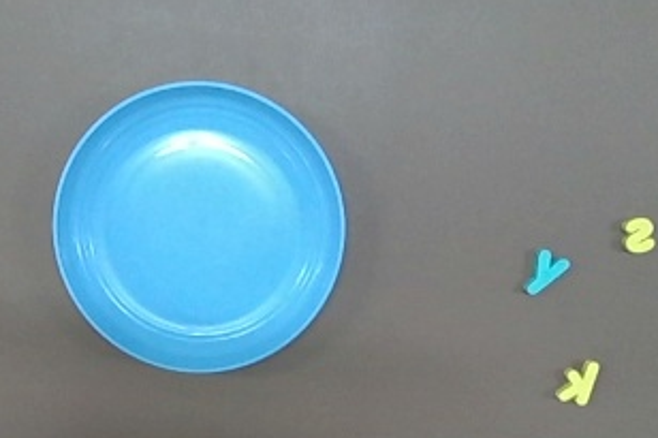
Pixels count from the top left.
The blue plate at (201,216) width?
[A] 28 centimetres [B] 20 centimetres [C] 14 centimetres [D] 9 centimetres
B
Give me the depth of the blue plate at (201,216).
[A] 97 centimetres [B] 34 centimetres [C] 20 centimetres [D] 57 centimetres
D
